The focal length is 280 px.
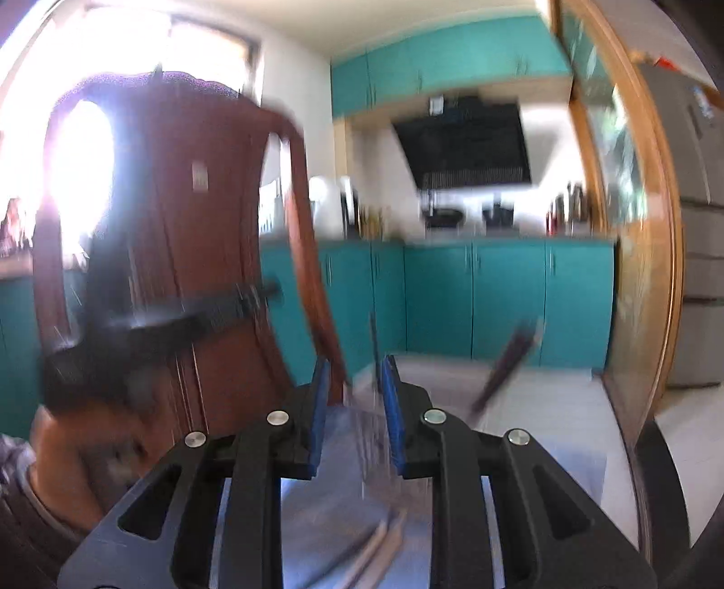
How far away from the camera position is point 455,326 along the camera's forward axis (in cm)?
157.3

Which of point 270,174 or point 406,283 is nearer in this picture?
point 270,174

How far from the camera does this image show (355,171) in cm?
207.5

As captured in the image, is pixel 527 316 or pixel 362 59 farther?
pixel 362 59

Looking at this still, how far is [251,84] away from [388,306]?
166.1 centimetres

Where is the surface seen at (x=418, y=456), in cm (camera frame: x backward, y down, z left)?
(-6.9, 4.6, -1.7)

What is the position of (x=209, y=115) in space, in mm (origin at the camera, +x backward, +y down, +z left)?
(-300, -259, 215)

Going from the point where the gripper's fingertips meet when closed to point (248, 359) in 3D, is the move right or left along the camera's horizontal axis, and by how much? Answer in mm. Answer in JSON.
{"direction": "left", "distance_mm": 141}

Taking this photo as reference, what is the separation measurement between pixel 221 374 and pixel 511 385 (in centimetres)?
146.4

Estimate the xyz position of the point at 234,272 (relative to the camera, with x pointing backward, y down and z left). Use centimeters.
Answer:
(-33.2, -2.9, 15.9)

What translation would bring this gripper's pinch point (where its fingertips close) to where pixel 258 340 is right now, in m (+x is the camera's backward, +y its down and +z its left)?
(-0.216, 0.022, 0.132)

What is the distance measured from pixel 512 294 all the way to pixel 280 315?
1186mm

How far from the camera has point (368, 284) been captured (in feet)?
4.487

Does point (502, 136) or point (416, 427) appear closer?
point (416, 427)

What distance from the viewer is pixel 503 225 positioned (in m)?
1.519

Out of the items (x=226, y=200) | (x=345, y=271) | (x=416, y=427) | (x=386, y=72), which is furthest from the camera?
(x=386, y=72)

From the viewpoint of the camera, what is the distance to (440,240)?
5.075ft

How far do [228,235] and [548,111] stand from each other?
90.41 inches

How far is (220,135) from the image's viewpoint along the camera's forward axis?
32.3cm

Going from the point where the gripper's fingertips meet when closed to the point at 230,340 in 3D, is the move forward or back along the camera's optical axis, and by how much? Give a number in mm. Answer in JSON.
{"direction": "forward", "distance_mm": 183}

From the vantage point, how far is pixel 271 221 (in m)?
0.999

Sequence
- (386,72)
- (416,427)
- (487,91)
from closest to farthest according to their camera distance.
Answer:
1. (416,427)
2. (487,91)
3. (386,72)

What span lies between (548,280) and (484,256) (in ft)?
1.263

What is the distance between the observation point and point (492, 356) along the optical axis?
146.2 centimetres

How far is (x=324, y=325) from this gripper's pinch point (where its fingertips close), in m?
0.321

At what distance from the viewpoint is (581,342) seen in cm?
113.8

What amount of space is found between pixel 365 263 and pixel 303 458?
1.294 meters
